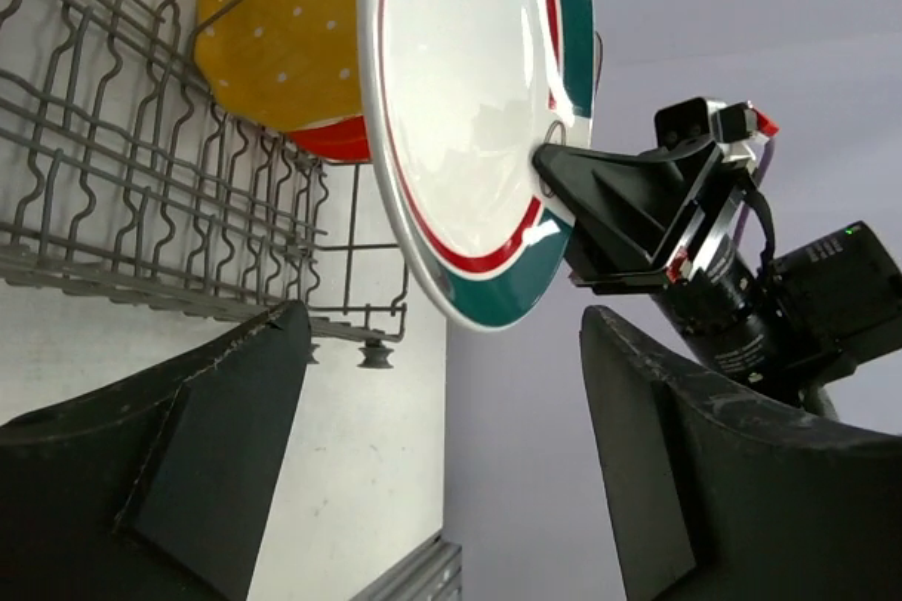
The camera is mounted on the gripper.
> Which side of the frame, right or left, holds the yellow scalloped plate at (277, 56)? Format: JSON
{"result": "left"}
> If the camera were level and pointing due south, would the yellow scalloped plate at (277, 56) be toward the east or west? Format: JSON
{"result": "east"}
